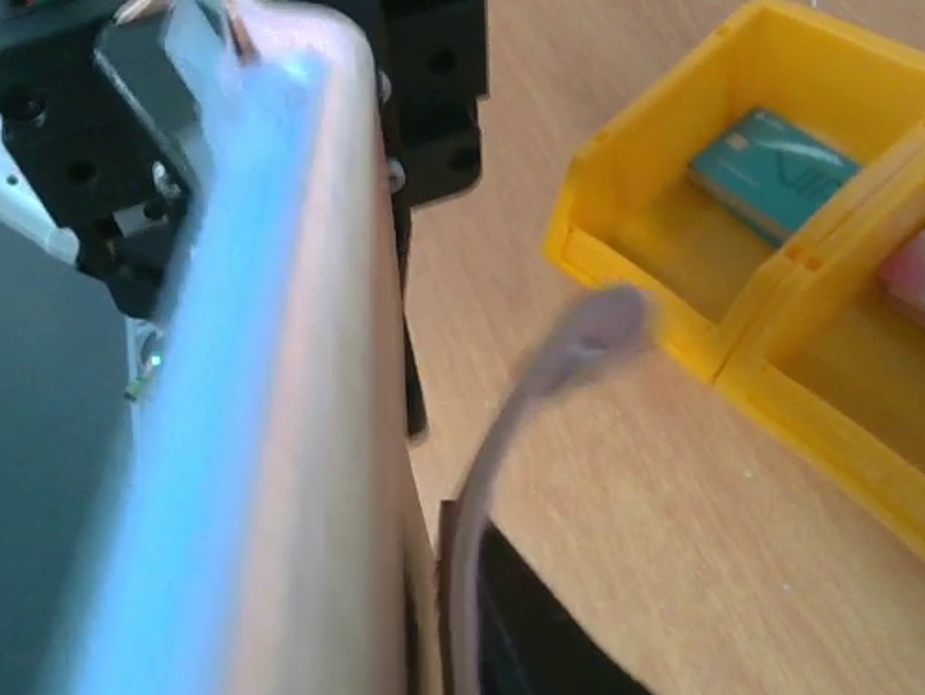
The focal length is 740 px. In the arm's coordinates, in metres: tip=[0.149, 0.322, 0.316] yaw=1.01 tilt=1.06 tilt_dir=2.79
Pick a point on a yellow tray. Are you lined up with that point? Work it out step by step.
Yellow tray: at (792, 331)
Spot straight below the gripper: (596, 693)
Offset right in the picture ≈ 0.116 m
Offset up in the picture ≈ 0.141 m
Picture right, in the arm's axes = (cos(yaw), sin(yaw)) = (cos(1.01), sin(1.01)) = (0.532, 0.847)
Picture up, in the arm's axes = (-sin(yaw), cos(yaw)) = (-0.847, 0.532)
Move = offset right × picture right + offset up × picture up = 0.116 × (0.532, 0.847) + 0.141 × (-0.847, 0.532) = (-0.058, 0.173) m
Target = tip + move = (0.149, 0.322) + (-0.058, 0.173) = (0.091, 0.495) m
Length of the move = √((-0.058)² + 0.173²) = 0.182 m
Lined up (within 0.02 m)? 0.182 ≥ 0.02, so no
